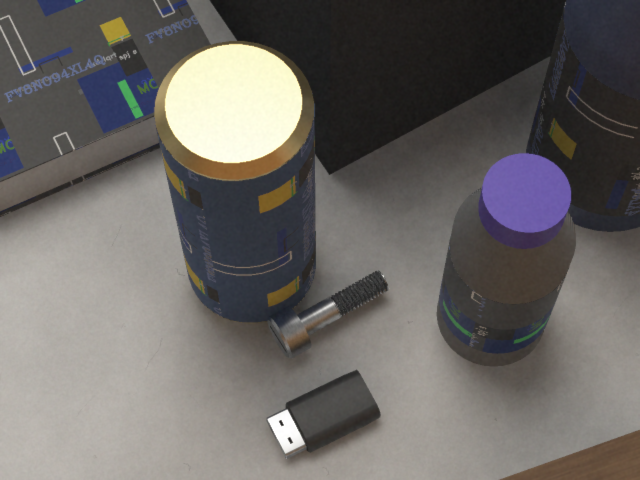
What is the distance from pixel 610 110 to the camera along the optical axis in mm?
507

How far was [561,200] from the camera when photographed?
472 millimetres

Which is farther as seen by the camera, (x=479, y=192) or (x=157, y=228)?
(x=157, y=228)

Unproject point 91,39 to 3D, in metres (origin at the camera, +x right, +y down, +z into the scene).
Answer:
(-0.097, -0.085, 0.597)

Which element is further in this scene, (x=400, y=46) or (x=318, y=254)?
(x=318, y=254)

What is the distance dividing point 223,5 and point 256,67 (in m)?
0.16

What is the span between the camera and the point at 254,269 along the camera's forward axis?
0.52m

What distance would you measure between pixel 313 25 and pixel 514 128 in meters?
0.13

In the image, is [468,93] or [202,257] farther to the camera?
[468,93]

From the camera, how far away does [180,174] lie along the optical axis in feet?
1.53

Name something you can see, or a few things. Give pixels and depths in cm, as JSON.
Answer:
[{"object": "plug", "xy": [324, 415], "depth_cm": 54.4}, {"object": "bottle", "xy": [506, 261], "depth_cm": 48.6}]

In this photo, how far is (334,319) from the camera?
22.11 inches

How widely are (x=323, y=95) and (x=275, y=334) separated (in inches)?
3.82

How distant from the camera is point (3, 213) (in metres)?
0.59

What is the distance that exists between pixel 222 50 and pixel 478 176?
0.554 ft

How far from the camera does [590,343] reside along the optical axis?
0.57 m

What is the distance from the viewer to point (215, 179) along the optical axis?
1.492 feet

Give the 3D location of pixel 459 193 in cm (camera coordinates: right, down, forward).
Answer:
(5.9, -2.0, 59.7)
